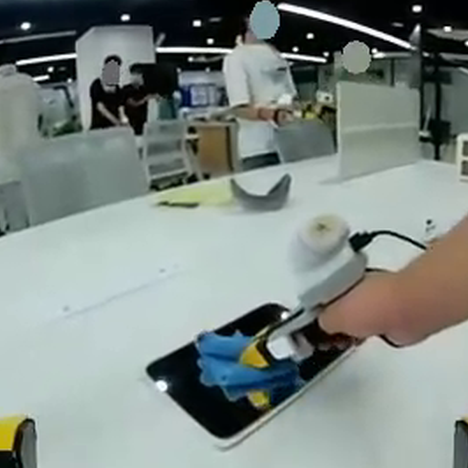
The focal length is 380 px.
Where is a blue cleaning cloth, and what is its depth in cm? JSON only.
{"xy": [220, 370], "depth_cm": 42.1}
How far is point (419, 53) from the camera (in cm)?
186.6
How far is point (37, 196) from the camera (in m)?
1.08
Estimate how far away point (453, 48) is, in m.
5.03
